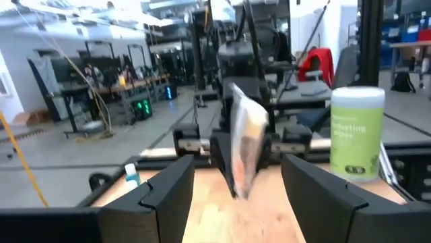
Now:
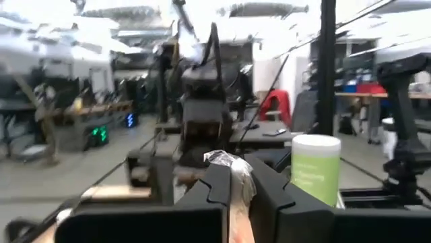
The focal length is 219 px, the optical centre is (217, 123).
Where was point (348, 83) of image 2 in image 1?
[407, 31]
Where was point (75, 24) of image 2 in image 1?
[109, 2]
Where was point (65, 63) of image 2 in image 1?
[106, 42]
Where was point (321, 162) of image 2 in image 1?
[362, 113]
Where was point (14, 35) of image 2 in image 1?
[60, 21]
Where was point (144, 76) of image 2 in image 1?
[178, 48]
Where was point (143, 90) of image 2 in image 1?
[178, 62]
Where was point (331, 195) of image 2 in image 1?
[373, 146]
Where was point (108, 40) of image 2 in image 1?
[140, 15]
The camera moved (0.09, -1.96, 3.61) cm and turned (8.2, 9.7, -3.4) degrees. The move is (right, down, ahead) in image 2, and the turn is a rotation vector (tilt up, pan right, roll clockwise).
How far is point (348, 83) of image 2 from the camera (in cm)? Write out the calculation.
Match in image 1: (407, 31)
Lens distortion: small
Corrected for the turn = (407, 31) rotated by (-8.2, -9.7, 3.4) degrees = (347, 83)
Parallax in x = 347 - 348 = -1 px, too small to triangulate
Estimated depth: about 564.3 cm
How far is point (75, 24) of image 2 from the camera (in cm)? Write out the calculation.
Match in image 1: (109, 2)
Lens distortion: small
Corrected for the turn = (109, 2) rotated by (-8.2, -9.7, 3.4) degrees = (75, 23)
Parallax in y = 23 - 24 = -1 px, too small to triangulate
Estimated depth: about 504.6 cm
